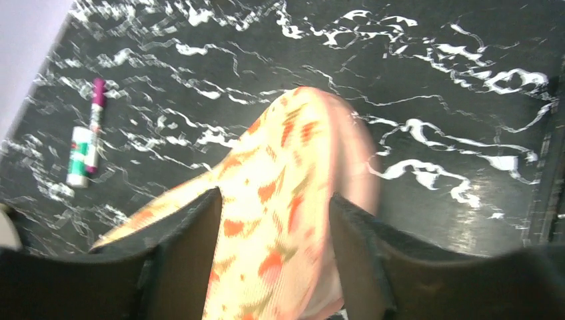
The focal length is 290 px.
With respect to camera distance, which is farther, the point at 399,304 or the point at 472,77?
the point at 472,77

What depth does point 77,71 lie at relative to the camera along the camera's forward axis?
46.0 cm

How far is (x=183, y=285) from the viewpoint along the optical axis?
3.60 inches

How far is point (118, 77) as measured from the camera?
0.424 metres

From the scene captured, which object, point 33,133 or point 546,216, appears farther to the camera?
point 33,133

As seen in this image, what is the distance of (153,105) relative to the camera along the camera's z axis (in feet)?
1.267

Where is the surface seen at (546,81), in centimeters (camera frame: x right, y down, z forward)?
(23.2, -7.0, 24.6)

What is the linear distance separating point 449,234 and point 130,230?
0.299 m

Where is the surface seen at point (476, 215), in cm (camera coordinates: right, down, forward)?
(16.6, 4.4, 23.8)

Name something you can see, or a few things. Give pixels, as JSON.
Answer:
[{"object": "bag", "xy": [280, 167]}]

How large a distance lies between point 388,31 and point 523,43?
12.0 centimetres

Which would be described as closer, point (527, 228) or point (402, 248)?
point (402, 248)

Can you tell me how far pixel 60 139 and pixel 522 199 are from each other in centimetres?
56.7

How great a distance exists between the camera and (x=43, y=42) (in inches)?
19.89

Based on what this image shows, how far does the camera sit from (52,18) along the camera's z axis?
506 millimetres

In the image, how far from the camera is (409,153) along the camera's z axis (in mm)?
267

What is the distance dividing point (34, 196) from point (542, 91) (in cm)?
62.1

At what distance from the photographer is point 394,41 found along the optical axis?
11.80 inches
